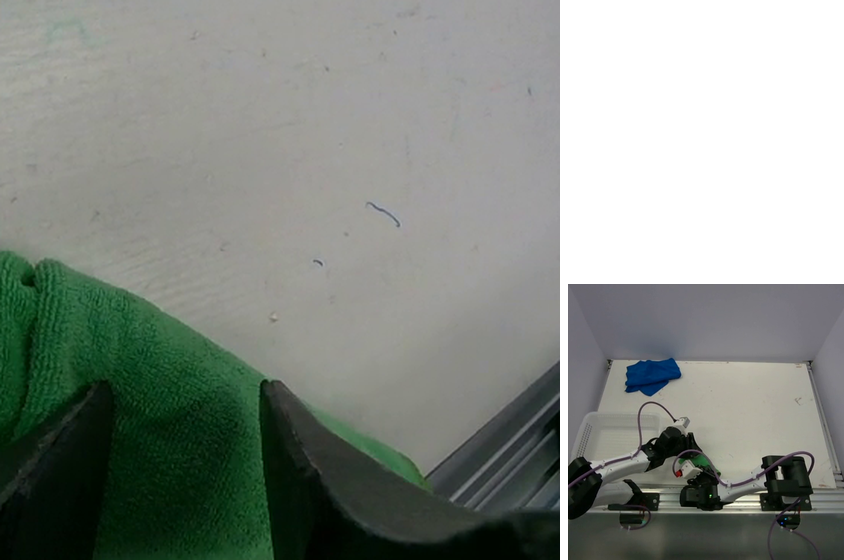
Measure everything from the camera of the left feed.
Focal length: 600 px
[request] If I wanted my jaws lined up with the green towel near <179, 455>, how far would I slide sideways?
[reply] 0.1 in to the left
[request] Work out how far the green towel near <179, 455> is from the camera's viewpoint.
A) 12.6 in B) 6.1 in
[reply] B)
